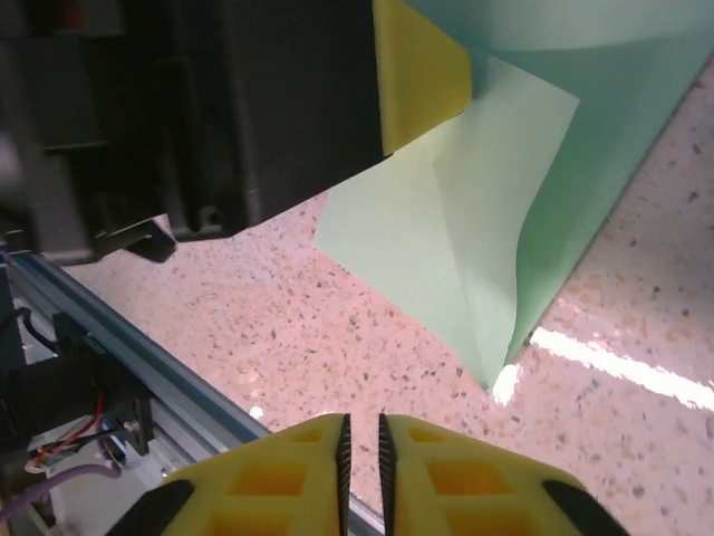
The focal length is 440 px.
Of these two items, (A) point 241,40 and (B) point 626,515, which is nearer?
(A) point 241,40

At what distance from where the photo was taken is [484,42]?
12.9 cm

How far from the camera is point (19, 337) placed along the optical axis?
61.9 centimetres

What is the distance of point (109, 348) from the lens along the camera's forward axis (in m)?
0.40

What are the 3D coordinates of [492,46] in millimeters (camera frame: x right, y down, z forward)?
(39, -67, 128)

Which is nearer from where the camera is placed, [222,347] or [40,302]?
[222,347]

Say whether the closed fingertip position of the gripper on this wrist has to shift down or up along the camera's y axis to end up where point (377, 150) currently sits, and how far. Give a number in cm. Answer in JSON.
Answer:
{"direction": "up", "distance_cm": 6.2}

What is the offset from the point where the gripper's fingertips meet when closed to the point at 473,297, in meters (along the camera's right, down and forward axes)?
(0.038, -0.026, 0.057)

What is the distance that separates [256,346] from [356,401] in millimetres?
74

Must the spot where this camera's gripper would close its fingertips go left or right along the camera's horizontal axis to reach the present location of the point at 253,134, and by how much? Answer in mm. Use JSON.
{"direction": "left", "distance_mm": 23}

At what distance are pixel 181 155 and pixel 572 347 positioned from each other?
120mm

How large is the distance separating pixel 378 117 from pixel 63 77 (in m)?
0.06

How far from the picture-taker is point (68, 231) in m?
0.08

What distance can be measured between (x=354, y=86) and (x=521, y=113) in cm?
5.9

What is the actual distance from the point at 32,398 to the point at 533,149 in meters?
0.42

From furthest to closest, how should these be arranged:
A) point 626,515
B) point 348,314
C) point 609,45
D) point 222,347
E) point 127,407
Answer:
point 127,407 > point 222,347 > point 348,314 > point 626,515 > point 609,45

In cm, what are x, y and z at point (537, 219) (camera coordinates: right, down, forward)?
(5.3, -1.6, 13.0)

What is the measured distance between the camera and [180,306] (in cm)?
29.3

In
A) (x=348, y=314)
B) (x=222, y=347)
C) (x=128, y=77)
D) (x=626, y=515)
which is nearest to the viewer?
(x=128, y=77)

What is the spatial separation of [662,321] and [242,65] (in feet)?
0.39

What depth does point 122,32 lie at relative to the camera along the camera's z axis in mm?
78

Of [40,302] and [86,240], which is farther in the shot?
[40,302]

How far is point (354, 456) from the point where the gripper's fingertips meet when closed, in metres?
0.13

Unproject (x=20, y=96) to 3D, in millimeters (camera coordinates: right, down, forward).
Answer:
(-58, -30, 74)

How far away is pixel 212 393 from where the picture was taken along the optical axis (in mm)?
292

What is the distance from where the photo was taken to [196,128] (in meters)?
0.09

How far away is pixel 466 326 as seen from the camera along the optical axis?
154 mm
